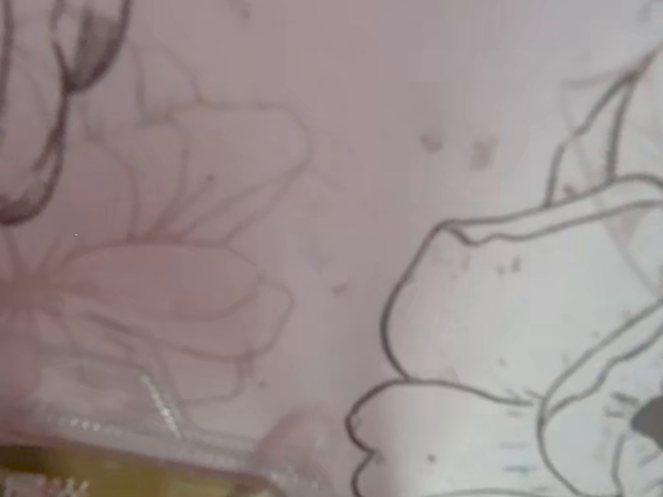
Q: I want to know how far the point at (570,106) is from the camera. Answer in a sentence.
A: The point at (570,106) has a depth from the camera of 68 millimetres.
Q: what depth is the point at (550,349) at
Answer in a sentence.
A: The point at (550,349) lies at roughly 80 millimetres from the camera.
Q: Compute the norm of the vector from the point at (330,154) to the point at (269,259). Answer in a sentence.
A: The estimated distance from the point at (269,259) to the point at (330,154) is 13 millimetres.
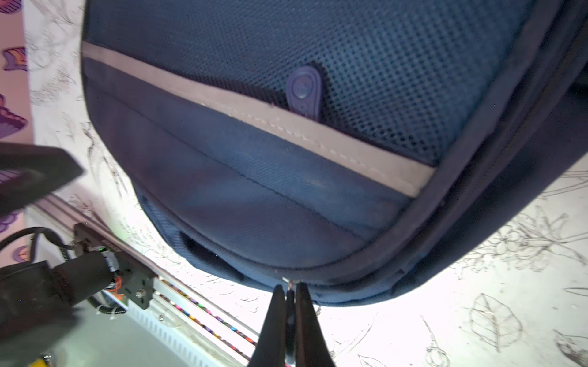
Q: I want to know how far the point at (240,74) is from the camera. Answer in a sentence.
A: The point at (240,74) has a depth from the camera of 79 millimetres.
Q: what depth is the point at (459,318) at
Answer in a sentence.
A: The point at (459,318) lies at roughly 183 millimetres from the camera.
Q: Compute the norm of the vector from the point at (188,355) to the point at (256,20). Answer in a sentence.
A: The estimated distance from the point at (256,20) to the point at (188,355) is 436 millimetres.
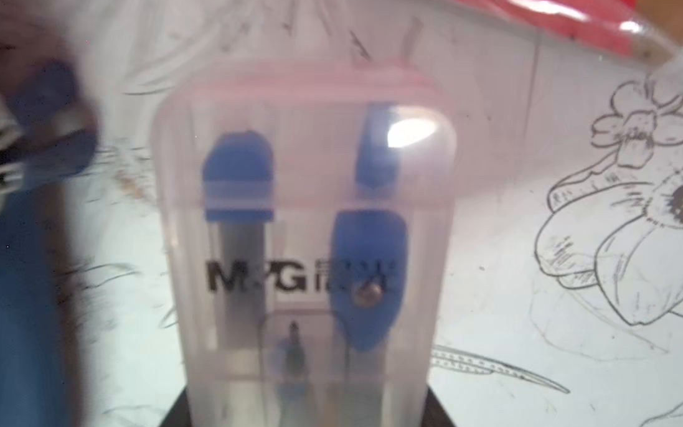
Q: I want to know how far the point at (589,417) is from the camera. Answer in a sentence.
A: The point at (589,417) has a depth from the camera of 165 millimetres.
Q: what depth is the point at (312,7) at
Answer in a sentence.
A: The point at (312,7) lies at roughly 115 millimetres from the camera.
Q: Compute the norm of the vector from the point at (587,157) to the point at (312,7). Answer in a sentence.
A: The estimated distance from the point at (312,7) to the point at (587,157) is 91 millimetres.
